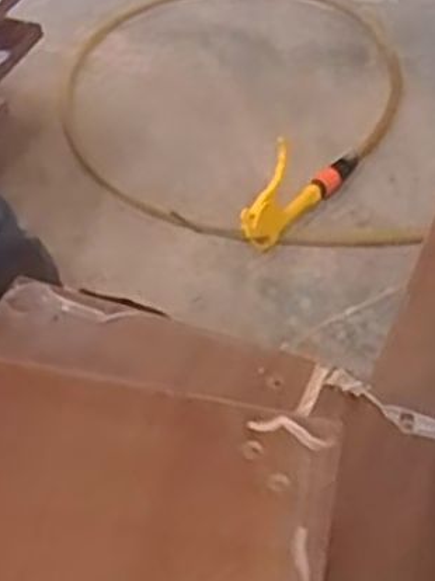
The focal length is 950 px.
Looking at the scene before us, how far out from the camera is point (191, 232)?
3.469 feet

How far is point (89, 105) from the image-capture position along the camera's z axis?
124.6 cm

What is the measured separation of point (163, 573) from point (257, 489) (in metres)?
0.078

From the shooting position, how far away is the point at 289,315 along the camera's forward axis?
0.999 metres

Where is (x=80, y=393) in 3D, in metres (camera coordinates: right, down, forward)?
(-0.086, 0.065, 0.594)

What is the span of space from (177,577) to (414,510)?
19.5 centimetres

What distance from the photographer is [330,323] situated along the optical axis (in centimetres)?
98.7

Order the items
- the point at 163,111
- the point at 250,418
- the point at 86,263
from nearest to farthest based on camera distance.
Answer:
the point at 250,418, the point at 86,263, the point at 163,111

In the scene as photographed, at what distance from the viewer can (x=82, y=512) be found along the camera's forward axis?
0.542 meters

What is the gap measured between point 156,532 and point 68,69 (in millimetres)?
916

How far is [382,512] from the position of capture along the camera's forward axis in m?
0.643

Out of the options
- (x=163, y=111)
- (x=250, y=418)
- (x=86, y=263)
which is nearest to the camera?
(x=250, y=418)

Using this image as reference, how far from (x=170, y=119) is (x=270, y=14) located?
0.797 ft

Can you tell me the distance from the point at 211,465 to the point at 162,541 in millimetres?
58

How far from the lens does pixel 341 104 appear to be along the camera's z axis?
1191mm

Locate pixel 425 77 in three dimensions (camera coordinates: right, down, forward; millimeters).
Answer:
(269, -273, 1261)

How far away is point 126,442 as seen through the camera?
1.875 feet

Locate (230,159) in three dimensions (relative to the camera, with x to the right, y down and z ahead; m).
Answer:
(0.015, -0.155, 1.145)

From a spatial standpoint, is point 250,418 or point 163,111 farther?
point 163,111

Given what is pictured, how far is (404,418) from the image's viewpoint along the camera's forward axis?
0.688m

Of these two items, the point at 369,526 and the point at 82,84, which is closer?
the point at 369,526

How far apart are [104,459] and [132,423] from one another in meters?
0.030
